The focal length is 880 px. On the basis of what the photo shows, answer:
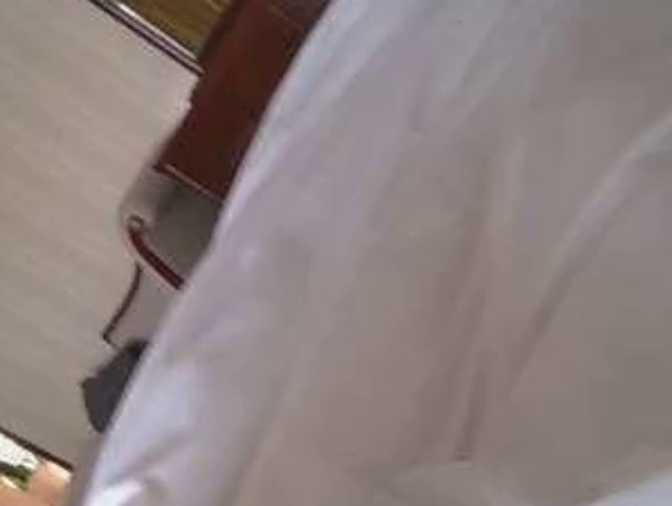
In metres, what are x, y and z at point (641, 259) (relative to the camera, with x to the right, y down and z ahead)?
(0.158, 0.004, 0.455)

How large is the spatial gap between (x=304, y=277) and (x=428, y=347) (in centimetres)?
12.2

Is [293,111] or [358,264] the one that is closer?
[358,264]

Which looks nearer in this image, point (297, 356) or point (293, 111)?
point (297, 356)

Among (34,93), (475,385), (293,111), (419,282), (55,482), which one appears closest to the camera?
(475,385)

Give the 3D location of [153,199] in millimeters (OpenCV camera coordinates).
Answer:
(-640, -185, 3145)

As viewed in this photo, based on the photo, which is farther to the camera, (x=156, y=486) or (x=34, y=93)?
(x=34, y=93)

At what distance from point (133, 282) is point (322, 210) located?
11.417ft

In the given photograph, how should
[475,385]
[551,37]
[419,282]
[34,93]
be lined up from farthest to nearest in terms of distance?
[34,93]
[551,37]
[419,282]
[475,385]

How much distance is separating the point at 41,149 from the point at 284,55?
1.33 meters

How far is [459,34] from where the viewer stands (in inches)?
26.89

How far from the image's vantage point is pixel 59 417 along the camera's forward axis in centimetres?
445.7

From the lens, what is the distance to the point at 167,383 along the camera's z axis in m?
0.57

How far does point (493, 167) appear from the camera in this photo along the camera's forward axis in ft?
1.87

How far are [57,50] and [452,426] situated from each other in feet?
11.11

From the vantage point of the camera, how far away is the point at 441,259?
0.54 metres

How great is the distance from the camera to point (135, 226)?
3054mm

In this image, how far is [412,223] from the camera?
580 millimetres

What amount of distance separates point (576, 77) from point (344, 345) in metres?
0.23

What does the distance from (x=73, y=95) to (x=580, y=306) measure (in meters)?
3.43

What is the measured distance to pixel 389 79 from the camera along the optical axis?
0.68 m

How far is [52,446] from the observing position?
4559 mm

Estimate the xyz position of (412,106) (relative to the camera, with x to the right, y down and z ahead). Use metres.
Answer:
(0.056, -0.105, 0.652)
